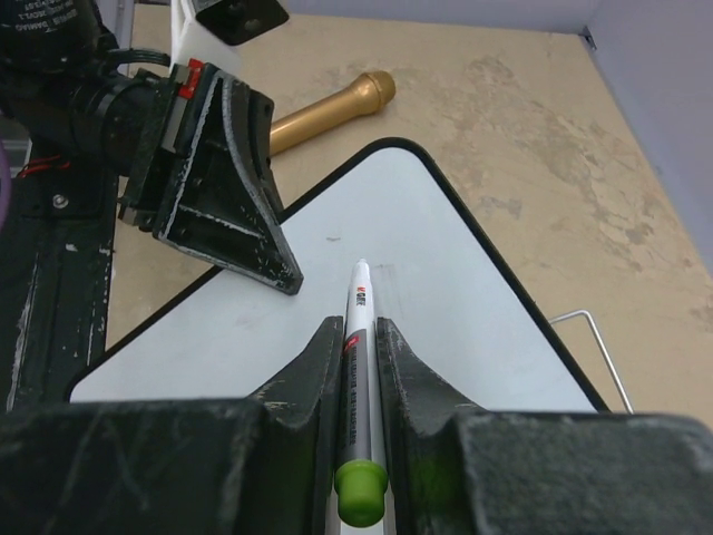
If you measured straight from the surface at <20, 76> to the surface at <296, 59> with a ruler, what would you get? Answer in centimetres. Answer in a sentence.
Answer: A straight line from the surface at <20, 76> to the surface at <296, 59> would be 41.3 cm long.
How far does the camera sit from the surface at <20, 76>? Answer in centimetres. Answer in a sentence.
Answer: By my estimate, the surface at <20, 76> is 23.5 cm from the camera.
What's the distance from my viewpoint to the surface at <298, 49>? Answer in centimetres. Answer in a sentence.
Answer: The camera depth at the surface at <298, 49> is 60.2 cm.
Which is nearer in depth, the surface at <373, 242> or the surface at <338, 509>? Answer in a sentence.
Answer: The surface at <373, 242> and the surface at <338, 509> differ in depth, and the closer of them is the surface at <338, 509>.
